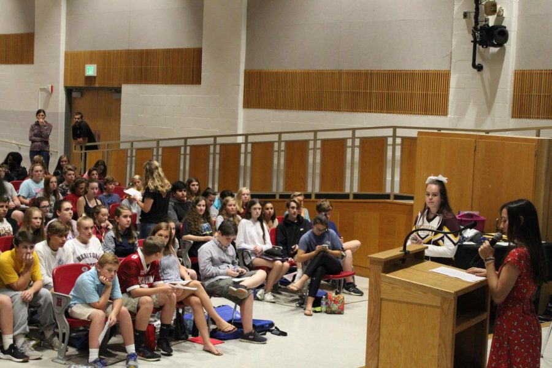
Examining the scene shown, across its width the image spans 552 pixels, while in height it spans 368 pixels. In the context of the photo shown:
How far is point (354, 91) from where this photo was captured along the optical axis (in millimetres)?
11383

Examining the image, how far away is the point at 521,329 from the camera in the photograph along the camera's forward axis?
3979 millimetres

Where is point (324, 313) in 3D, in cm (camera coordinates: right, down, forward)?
(53, 141, 754)

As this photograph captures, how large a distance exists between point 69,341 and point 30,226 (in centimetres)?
130

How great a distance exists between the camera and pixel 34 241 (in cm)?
554

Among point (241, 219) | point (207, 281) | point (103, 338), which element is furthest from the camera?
point (241, 219)

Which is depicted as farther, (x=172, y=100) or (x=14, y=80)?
(x=14, y=80)

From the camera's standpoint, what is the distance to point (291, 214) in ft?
27.5

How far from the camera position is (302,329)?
6871 mm

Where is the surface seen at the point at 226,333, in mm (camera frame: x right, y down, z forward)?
(-455, 1383, 6352)

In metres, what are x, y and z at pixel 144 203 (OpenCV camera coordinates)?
(-1.57, 0.24, 8.24)

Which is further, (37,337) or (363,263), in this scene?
(363,263)

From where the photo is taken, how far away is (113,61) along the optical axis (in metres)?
14.6

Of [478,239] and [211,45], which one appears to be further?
[211,45]

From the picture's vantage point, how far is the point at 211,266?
6.68 meters

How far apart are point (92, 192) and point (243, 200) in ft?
6.37

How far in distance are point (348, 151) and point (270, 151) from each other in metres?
1.27

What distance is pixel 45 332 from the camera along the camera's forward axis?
5.85 m

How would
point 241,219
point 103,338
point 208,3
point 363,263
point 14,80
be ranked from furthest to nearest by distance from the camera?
point 14,80 > point 208,3 > point 363,263 > point 241,219 > point 103,338

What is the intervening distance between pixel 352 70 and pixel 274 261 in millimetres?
4681

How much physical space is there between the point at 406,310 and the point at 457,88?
23.0 feet

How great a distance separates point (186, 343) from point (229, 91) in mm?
7178

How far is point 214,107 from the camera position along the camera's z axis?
12.8 metres
